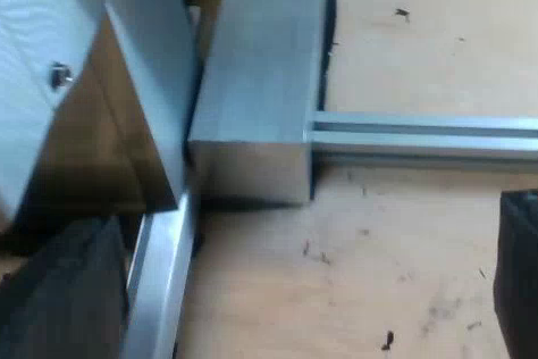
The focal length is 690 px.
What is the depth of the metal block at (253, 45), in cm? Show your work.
Actual size ≈ 7.9 cm
Edge pixels: (213, 43), (320, 51)
Apparent size = √((320 - 213)² + (51 - 43)²) = 107 px
Depth = focal length · actual size / apparent size = 690 · 7.9 / 107 = 50.9 cm
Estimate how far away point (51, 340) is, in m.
0.090
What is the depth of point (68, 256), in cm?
10.1
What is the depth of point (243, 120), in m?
0.460
